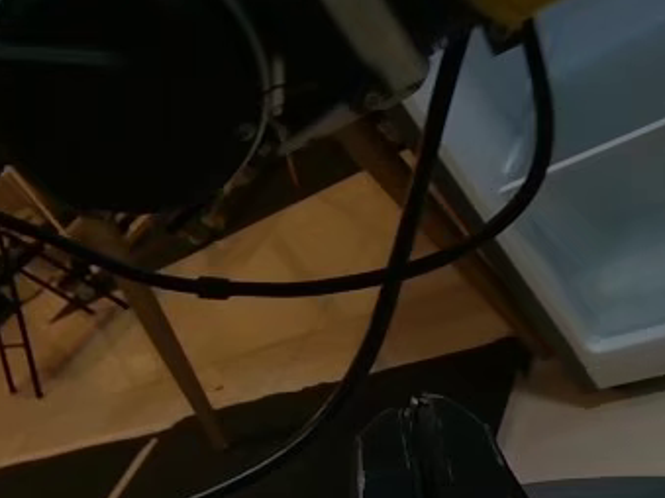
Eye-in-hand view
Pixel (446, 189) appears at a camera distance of 82.3 cm.
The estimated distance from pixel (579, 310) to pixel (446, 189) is 21.6 cm.
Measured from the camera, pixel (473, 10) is 20.8 cm away.
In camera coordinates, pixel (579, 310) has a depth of 88.2 cm.
